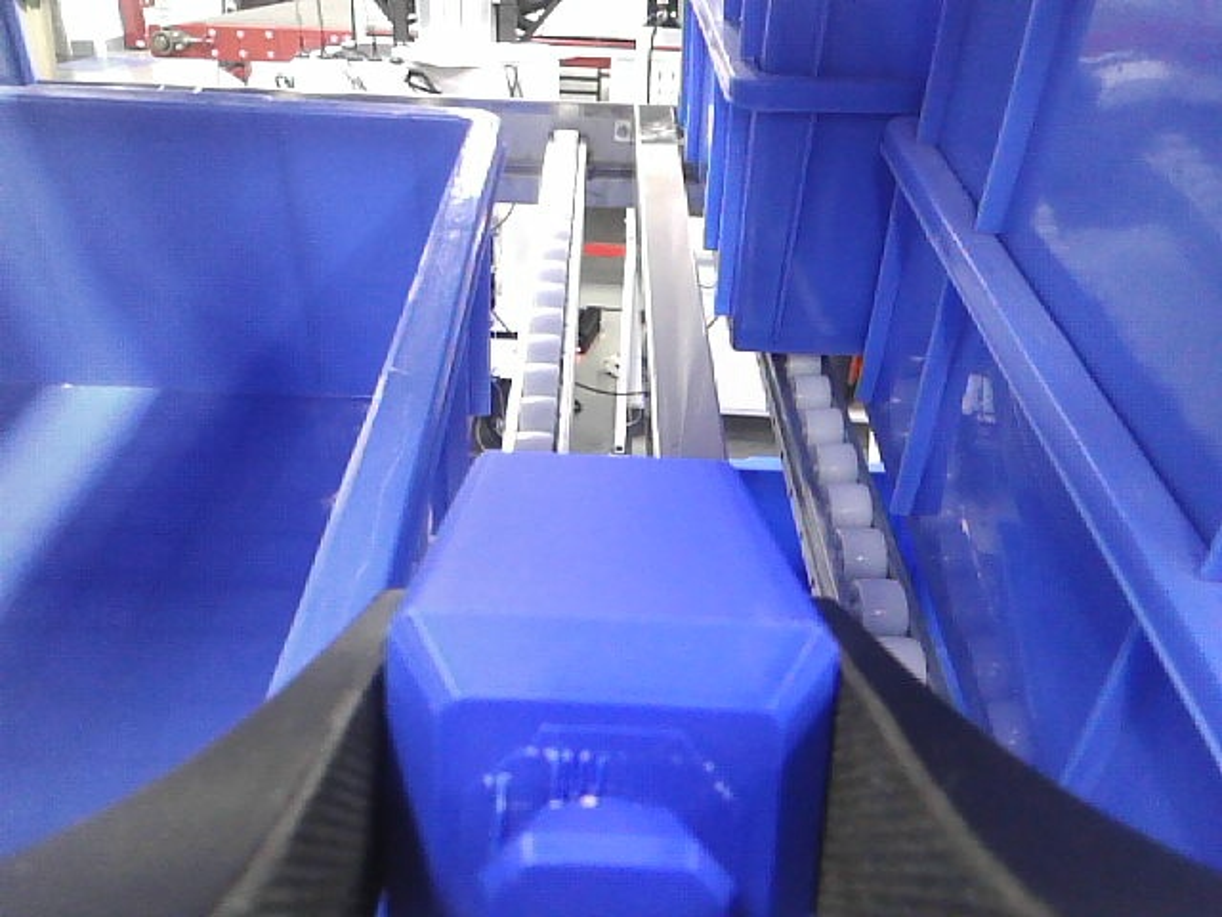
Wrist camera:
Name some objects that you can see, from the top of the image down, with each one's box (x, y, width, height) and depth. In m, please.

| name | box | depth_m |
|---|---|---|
| blue plastic bin | [861, 0, 361, 867] | 0.310 |
| roller conveyor rail | [504, 130, 82, 323] | 0.573 |
| roller conveyor rail | [760, 355, 189, 340] | 0.489 |

